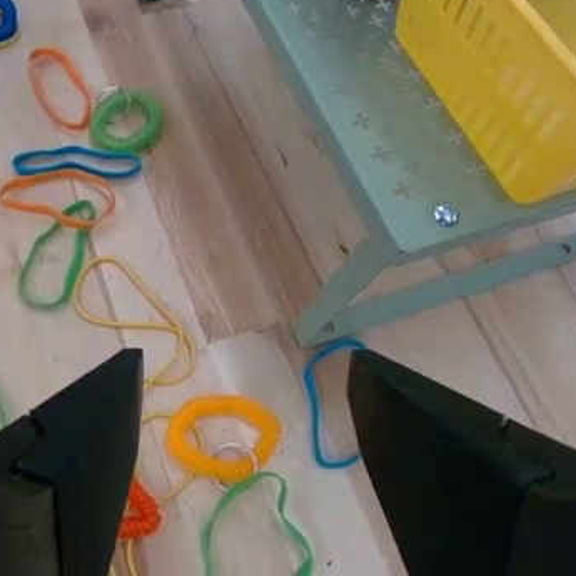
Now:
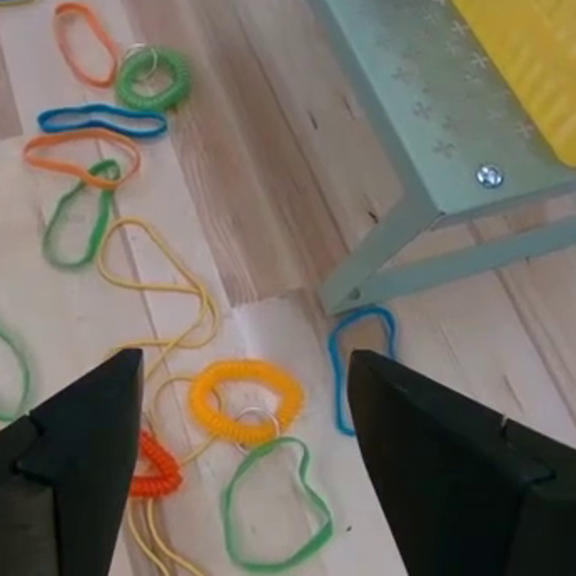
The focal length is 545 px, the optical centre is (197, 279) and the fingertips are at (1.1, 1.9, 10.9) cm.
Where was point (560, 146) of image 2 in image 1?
[509, 185]
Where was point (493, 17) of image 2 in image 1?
[442, 65]
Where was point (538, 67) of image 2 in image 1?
[485, 112]
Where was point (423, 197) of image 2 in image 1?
[384, 237]
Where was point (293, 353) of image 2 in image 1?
[269, 387]
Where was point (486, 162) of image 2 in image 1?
[442, 202]
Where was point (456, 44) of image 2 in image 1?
[411, 89]
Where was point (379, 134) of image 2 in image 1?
[342, 176]
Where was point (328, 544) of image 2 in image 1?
out of view
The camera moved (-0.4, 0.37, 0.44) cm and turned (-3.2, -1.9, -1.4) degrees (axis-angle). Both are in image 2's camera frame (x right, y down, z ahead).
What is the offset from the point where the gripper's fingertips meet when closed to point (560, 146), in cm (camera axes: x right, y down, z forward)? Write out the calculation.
Match in image 1: (509, 185)
Lens distortion: small, but the point shifts too little to triangulate reliably
Depth by eye ≈ 17.7 cm
Right of the camera = (x − centre x) × depth ÷ focal length = (560 − 197) × 17.7 ÷ 545 = 11.8 cm
Down from the camera = (y − centre y) × depth ÷ focal length = (146 − 279) × 17.7 ÷ 545 = -4.3 cm
From the fingertips = (right, down, depth) − fingertips = (11.8, -4.3, 17.7) − (1.1, 1.9, 10.9) = (10.7, -6.2, 6.8) cm
Is that point where the fingertips would close? no
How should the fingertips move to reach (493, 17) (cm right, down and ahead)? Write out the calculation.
Match in image 1: (442, 65)
Lens distortion: small, but the point shifts too little to triangulate reliably
Depth by eye ≈ 18.6 cm
Right of the camera = (x − centre x) × depth ÷ focal length = (493 − 197) × 18.6 ÷ 545 = 10.1 cm
Down from the camera = (y − centre y) × depth ÷ focal length = (17 − 279) × 18.6 ÷ 545 = -8.9 cm
From the fingertips = (right, down, depth) − fingertips = (10.1, -8.9, 18.6) − (1.1, 1.9, 10.9) = (9.0, -10.8, 7.7) cm
Is that point where the fingertips would close? no
